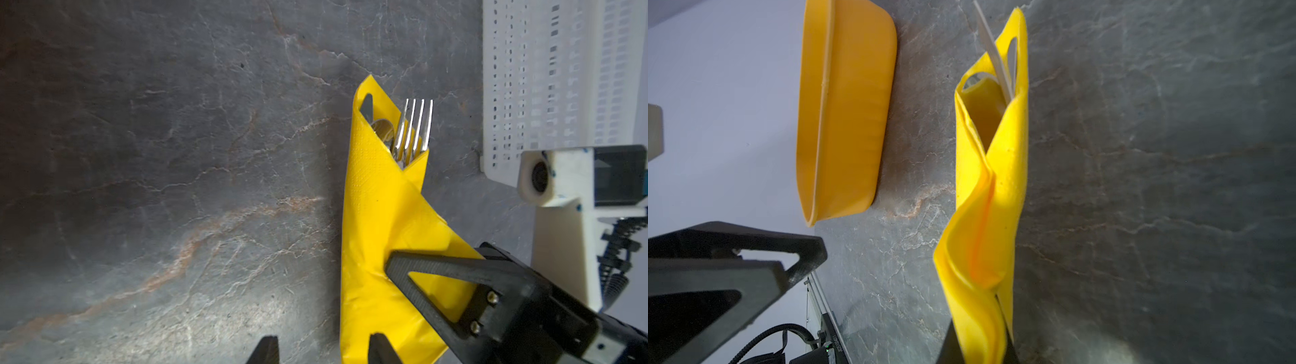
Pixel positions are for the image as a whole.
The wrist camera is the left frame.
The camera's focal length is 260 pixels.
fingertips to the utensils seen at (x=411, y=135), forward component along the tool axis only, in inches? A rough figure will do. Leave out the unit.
5
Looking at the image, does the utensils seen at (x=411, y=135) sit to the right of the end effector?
Yes.
